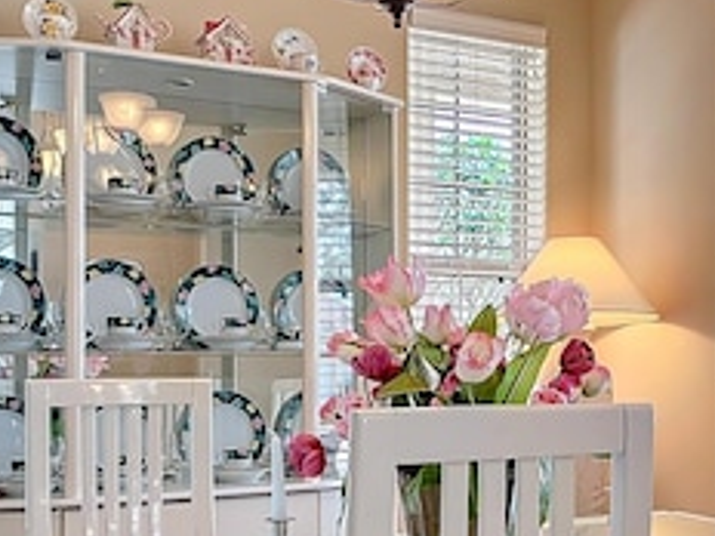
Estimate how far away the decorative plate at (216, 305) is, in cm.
352.1
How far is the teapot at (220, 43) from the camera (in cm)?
345.1
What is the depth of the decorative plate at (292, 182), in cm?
358.2
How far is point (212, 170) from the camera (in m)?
3.518
